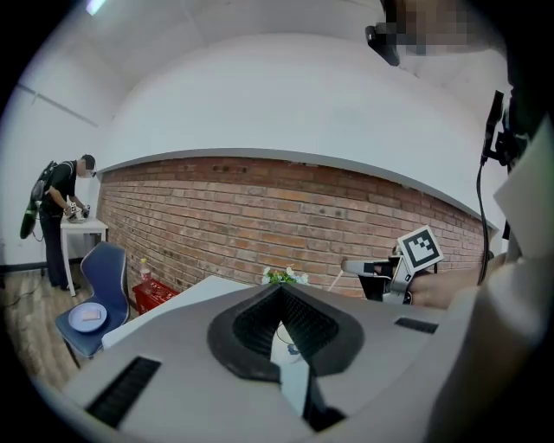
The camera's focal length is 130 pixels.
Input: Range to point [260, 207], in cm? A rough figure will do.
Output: The depth is 67 centimeters.
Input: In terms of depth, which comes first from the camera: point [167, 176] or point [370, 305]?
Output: Point [370, 305] is nearer the lens.
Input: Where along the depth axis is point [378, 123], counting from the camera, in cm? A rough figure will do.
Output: Estimated at 49 centimeters.
